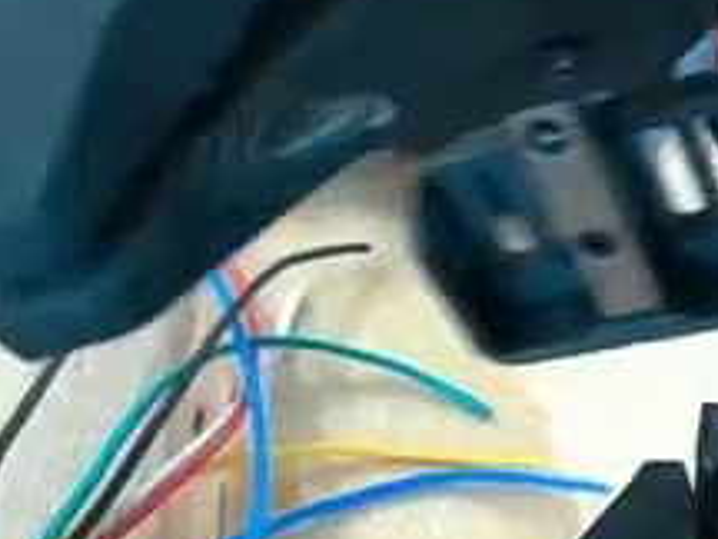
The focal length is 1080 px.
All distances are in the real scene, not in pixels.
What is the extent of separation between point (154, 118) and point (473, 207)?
0.09m

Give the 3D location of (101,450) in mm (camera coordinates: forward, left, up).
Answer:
(213, 46, -34)

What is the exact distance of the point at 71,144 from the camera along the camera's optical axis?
0.08 m

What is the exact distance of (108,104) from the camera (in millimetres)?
80

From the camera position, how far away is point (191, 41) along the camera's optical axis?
0.08 meters

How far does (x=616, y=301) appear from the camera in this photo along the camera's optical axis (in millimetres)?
161

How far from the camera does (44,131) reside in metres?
0.08

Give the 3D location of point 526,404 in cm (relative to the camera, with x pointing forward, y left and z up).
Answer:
(27.4, -4.4, -3.5)

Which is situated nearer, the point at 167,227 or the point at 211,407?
the point at 167,227

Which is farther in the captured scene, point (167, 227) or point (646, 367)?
point (646, 367)

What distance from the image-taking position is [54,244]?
0.08m

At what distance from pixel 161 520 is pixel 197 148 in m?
0.13

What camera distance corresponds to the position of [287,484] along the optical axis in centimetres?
22.4

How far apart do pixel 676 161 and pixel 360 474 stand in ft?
0.38

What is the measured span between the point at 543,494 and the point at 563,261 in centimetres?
10.6

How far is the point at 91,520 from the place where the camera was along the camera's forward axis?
0.20 m

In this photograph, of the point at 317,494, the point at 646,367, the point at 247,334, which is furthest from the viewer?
the point at 646,367
